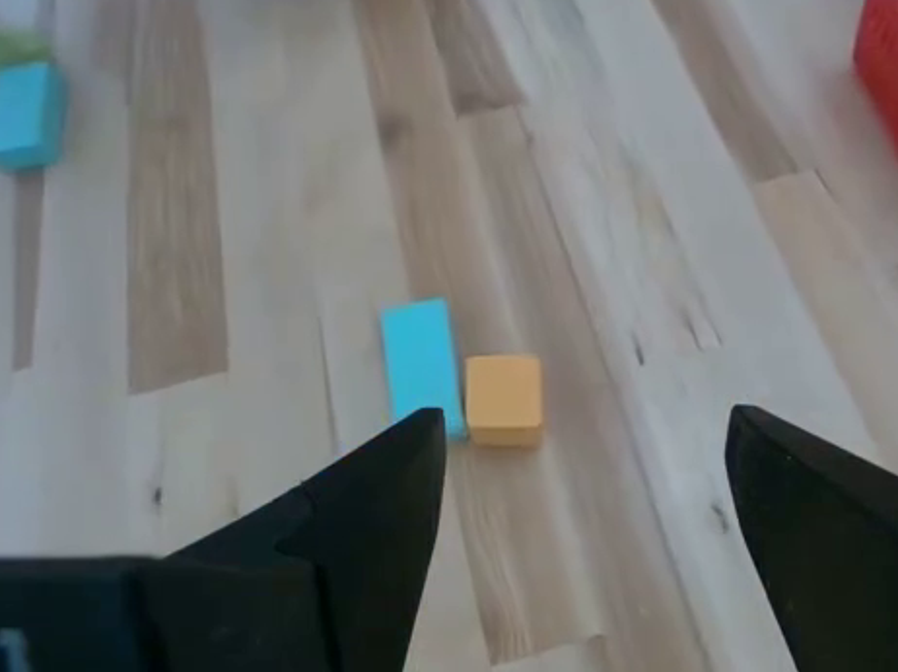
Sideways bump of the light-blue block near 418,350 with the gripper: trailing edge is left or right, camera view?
right
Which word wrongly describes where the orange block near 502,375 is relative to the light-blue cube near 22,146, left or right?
left
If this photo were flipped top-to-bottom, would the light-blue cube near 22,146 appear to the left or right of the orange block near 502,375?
left
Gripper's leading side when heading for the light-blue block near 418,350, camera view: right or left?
left
